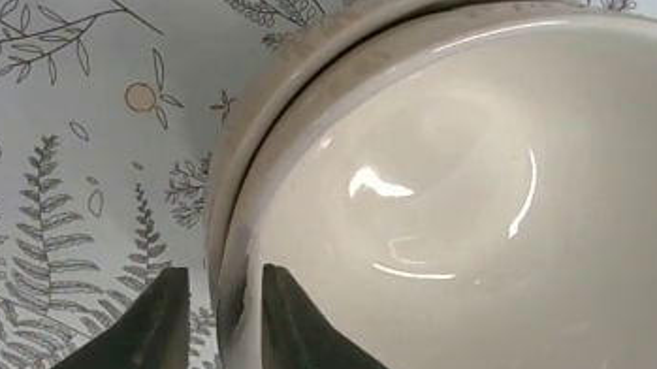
If the wrist turned the camera away from the white bowl at (550,206), would it be turning left or right?
Answer: Left
If you read the photo like a line of English text, does the white bowl at (550,206) come after or before the middle?
Answer: After
